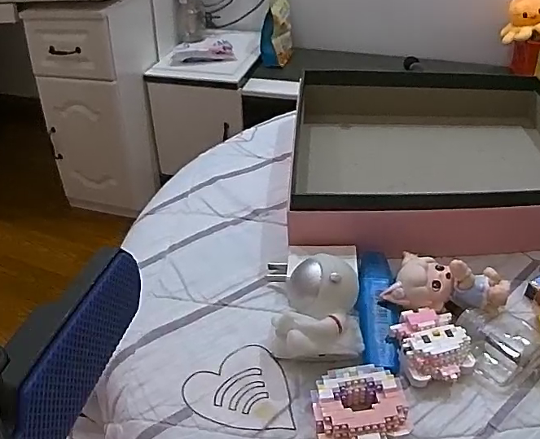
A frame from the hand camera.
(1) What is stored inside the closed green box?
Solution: The large box is pink and black, and it is open and appears empty.
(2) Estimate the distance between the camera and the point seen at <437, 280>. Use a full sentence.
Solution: Judging by eye, the point seen at <437, 280> is 0.323 m from the camera.
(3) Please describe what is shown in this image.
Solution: Several small toys and a large open box lie on a quilted cover, with white cabinets and a wooden floor in the background.
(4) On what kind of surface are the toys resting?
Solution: A white quilted cover with grey stripes.
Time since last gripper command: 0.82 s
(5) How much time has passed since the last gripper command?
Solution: 0.82 s
